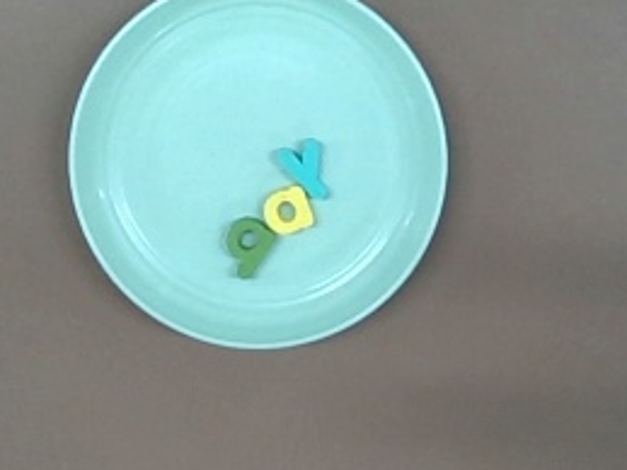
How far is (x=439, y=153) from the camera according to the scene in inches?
19.61

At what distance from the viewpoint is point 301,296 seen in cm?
52.9

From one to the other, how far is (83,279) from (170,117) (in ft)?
0.354

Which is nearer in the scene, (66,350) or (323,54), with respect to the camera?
(323,54)

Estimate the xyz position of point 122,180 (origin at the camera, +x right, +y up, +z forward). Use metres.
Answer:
(-0.105, 0.029, 0.511)

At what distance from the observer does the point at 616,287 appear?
0.538m

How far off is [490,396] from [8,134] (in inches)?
12.34

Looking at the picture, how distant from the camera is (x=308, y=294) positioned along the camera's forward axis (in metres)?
0.529

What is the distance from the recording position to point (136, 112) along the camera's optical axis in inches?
19.80

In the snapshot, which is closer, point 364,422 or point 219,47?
point 219,47

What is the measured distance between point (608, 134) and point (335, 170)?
15.1 cm

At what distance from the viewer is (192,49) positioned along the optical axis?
1.639ft

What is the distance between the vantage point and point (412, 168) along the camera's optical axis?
508 mm

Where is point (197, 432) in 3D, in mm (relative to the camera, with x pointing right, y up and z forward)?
(-70, -119, 555)

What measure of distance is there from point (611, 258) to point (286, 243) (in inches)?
7.22

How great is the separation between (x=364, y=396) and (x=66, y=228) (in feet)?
0.648

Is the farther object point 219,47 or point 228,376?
point 228,376

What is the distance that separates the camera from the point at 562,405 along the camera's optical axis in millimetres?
553

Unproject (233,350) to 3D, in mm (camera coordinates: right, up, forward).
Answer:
(-47, -67, 544)

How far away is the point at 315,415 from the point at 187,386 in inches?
3.07

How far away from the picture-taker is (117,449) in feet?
1.826
